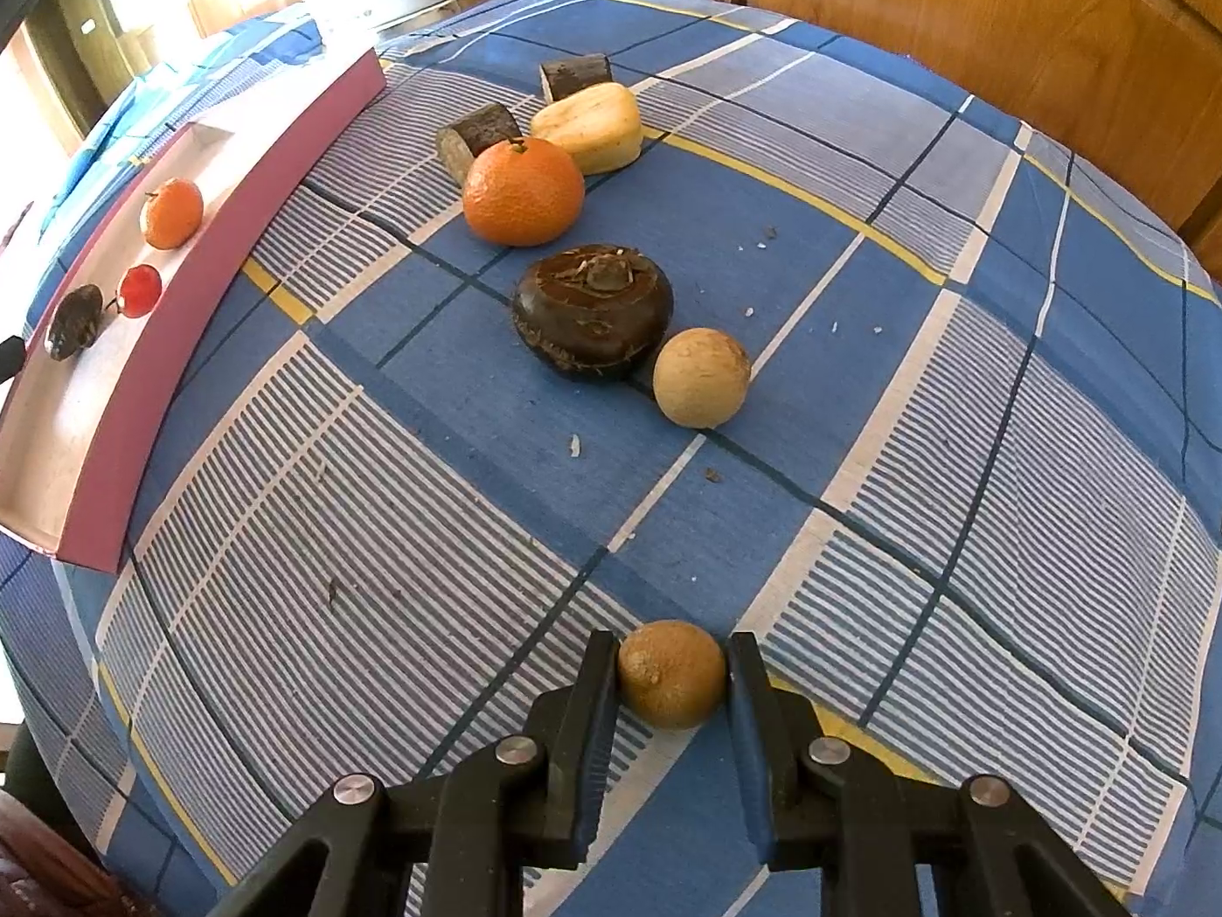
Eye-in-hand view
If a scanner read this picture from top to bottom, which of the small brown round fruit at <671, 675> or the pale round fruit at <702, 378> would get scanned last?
the small brown round fruit
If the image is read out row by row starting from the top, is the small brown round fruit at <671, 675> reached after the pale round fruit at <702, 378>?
yes
